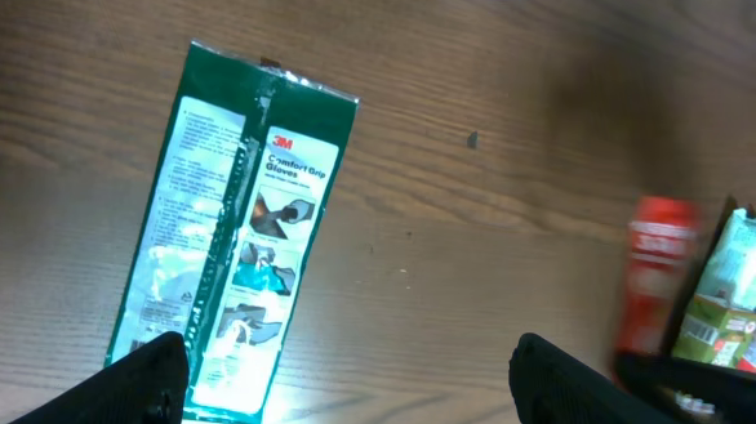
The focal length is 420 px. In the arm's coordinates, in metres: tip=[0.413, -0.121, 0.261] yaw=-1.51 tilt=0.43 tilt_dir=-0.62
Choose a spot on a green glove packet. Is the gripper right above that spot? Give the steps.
Green glove packet: pixel (240, 233)
Going straight down, the gripper lands at: (258, 209)
Gap right in the picture ≈ -0.014 m
Gap up in the picture ≈ -0.019 m
Picture right, in the arm's axes = (cos(yaw), sin(yaw)) = (cos(-1.51), sin(-1.51)) = (0.061, -0.998)
Picture up, in the arm's axes = (-sin(yaw), cos(yaw)) = (0.998, 0.061)
Move = gap right * picture right + gap up * picture up = -0.014 * (0.061, -0.998) + (-0.019) * (0.998, 0.061) = (-0.020, 0.013) m
New position = tip + move = (0.413, -0.121) + (-0.020, 0.013) = (0.393, -0.108) m
Distance to move = sqrt((-0.020)^2 + 0.013^2) = 0.024 m
Lined up (within 0.02 m)? 0.024 >= 0.02, so no
